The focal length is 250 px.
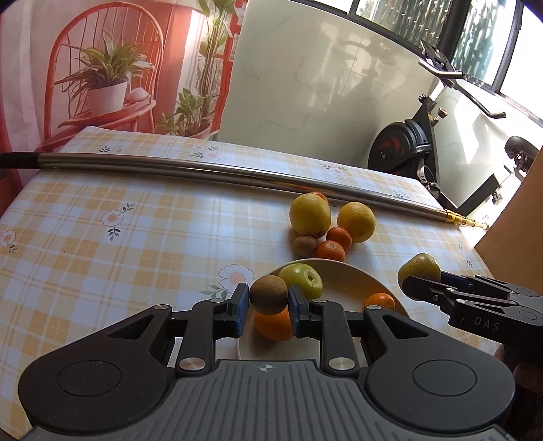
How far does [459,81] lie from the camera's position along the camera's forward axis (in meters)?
0.874

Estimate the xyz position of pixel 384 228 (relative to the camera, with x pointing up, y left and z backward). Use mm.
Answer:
(4, -206, -413)

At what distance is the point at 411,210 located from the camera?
1.513 feet

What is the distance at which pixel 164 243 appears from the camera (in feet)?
0.910

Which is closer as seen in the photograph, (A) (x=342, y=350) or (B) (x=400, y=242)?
(A) (x=342, y=350)

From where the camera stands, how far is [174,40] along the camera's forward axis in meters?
0.629

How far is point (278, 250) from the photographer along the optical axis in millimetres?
314

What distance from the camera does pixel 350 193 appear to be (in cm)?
42.4

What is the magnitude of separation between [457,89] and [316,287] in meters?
1.362

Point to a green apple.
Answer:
(302, 279)

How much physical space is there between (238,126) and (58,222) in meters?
1.287

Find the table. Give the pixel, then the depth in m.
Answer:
(101, 210), 0.284 m

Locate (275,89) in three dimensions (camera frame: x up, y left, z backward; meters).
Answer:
(0.785, -0.048, -1.267)

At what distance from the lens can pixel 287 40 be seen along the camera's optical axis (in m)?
1.074

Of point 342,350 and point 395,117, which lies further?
point 395,117

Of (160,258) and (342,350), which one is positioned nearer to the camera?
(342,350)

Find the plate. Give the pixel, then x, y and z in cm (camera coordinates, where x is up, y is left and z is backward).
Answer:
[353,274], at (-5.2, -10.1, -28.2)

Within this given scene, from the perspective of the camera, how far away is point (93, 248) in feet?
0.791

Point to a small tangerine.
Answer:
(379, 301)

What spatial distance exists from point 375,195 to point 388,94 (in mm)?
1322

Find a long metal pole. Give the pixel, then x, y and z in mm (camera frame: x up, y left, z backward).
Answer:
(203, 167), at (94, 95, -368)

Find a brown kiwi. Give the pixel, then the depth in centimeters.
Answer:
(269,294), 14.3 centimeters

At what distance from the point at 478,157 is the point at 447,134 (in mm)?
259
